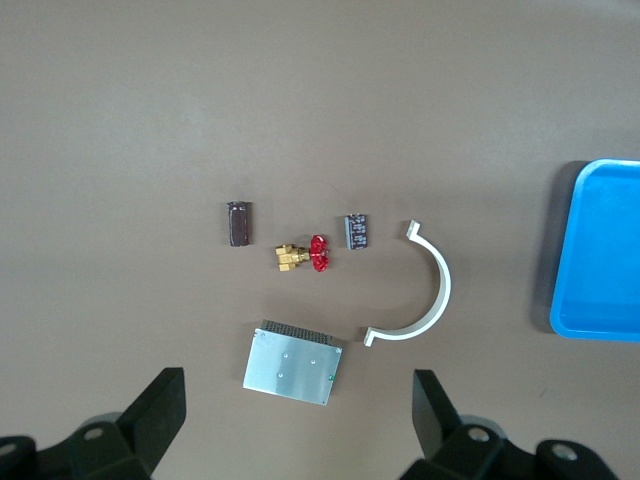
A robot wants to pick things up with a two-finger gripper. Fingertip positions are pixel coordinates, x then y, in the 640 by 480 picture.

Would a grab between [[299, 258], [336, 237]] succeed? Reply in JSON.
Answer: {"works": true}

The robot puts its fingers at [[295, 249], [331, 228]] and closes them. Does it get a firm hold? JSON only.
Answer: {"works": false, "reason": "blocked"}

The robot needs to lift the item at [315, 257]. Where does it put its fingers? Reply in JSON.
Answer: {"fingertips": [[307, 225], [327, 275]]}

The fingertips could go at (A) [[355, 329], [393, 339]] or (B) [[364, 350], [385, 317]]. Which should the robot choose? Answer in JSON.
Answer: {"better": "B", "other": "slips"}

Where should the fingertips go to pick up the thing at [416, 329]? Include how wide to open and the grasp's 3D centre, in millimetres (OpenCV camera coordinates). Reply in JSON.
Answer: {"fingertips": [[411, 310], [441, 322]], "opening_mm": 52, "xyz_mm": [158, 110, 590]}

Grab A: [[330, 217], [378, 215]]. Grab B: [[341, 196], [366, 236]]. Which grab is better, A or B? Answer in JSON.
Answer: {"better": "A", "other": "finger_hits_object"}

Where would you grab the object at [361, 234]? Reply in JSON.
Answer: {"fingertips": [[338, 231], [371, 228]]}

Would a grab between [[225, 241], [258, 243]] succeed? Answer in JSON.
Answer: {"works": true}

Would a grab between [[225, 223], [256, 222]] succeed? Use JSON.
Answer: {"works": true}

